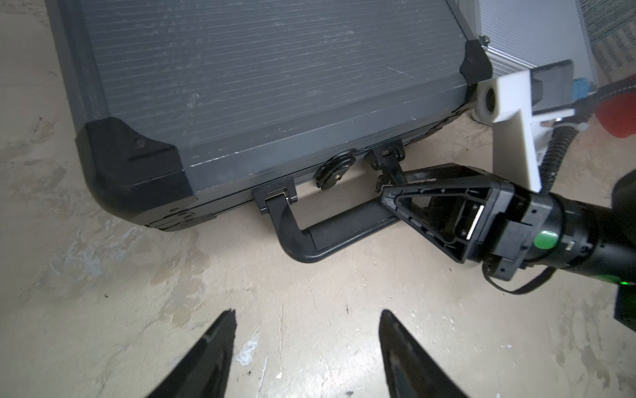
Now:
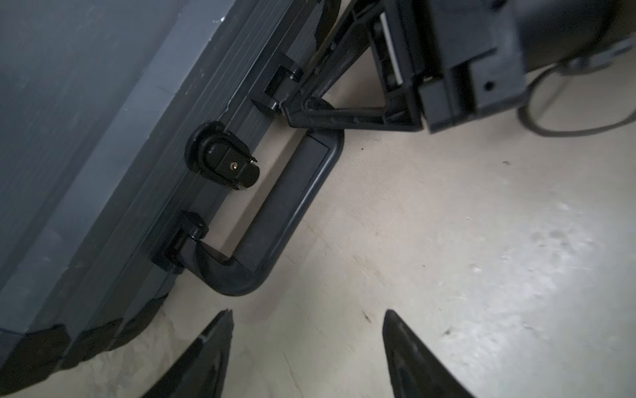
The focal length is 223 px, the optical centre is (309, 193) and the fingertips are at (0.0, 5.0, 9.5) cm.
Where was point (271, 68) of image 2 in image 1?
[393, 145]
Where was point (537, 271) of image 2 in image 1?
[438, 331]
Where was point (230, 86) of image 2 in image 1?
[376, 139]
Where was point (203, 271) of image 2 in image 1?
[280, 226]
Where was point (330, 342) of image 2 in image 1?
[318, 313]
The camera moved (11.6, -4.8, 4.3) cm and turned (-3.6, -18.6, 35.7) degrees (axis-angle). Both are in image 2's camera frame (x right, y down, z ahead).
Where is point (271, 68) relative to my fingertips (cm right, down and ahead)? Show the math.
In image 1: (393, 145)
Lens distortion: small
With the camera's turn undone = (393, 145) rotated by (3.6, 18.6, -35.7) degrees = (427, 49)
Parallax in x = 427 - 271 = 156 px
Pixels from centre = 427 - 309 = 118 px
Depth = (focal length × move right - pixels from centre × move ahead) / parallax = (223 × 11.6 - 118 × 4.3) / 156 = (2586.8 - 507.4) / 156 = 2079.4 / 156 = 13.3 cm
Right of the camera ≈ -2.2 cm
Down from the camera ≈ -7.0 cm
From the fingertips = (right, down, depth) - fingertips = (-2.2, -7.0, 13.3) - (0.0, 5.0, 9.5) = (-2.2, -12.0, 3.8) cm
Between the fingers? no
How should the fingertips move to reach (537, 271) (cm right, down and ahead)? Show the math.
In image 1: (438, 331)
Lens distortion: small, but non-square pixels can throw off triangulation
Depth ≈ 13.7 cm
Right of the camera ≈ 14.1 cm
Down from the camera ≈ 4.5 cm
From the fingertips = (right, down, depth) - fingertips = (14.1, 4.5, 13.7) - (0.0, 5.0, 9.5) = (14.1, -0.5, 4.2) cm
Between the fingers? no
